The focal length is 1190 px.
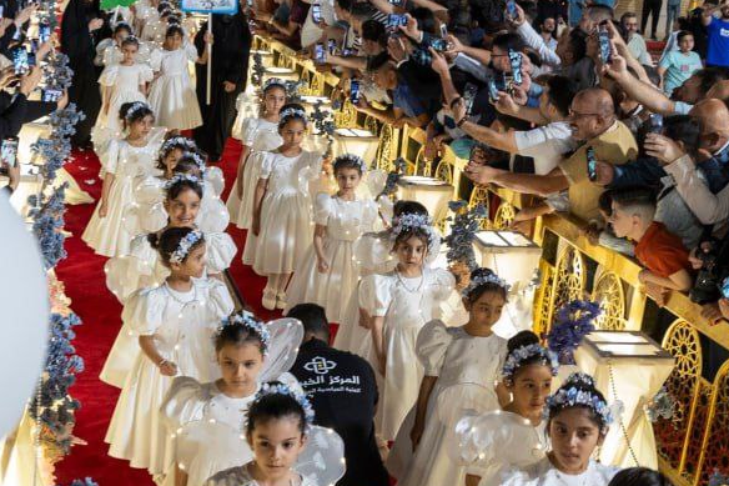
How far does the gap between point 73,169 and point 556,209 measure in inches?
285

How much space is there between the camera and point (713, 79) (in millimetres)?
8148

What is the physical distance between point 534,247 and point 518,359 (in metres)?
2.47

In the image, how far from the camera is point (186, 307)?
6.18 m

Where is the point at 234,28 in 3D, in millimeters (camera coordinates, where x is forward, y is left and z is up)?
(12971, 1436, 2356)

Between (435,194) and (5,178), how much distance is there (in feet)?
10.1

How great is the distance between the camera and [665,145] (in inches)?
228

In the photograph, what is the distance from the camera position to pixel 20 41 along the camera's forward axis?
40.4 ft

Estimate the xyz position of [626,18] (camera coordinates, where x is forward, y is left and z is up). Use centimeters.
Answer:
(1735, -375, 324)

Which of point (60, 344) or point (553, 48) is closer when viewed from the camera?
point (60, 344)

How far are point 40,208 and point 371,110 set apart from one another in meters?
4.69

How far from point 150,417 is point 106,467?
16.1 inches

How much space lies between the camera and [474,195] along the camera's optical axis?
8.84 m

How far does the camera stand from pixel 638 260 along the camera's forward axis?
6222 millimetres

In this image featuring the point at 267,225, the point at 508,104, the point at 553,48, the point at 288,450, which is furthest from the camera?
the point at 553,48

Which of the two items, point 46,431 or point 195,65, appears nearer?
point 46,431

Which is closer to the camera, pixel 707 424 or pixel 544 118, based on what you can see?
pixel 707 424

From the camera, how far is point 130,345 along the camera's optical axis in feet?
22.9

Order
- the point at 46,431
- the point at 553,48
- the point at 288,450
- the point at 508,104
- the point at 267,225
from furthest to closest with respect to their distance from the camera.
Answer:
the point at 553,48 > the point at 267,225 > the point at 508,104 > the point at 46,431 > the point at 288,450

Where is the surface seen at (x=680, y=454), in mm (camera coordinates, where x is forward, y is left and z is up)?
(6061, -1588, -1063)

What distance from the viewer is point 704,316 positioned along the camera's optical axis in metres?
5.71

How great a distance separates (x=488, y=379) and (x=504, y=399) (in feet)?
2.31

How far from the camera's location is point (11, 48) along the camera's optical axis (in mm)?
11300
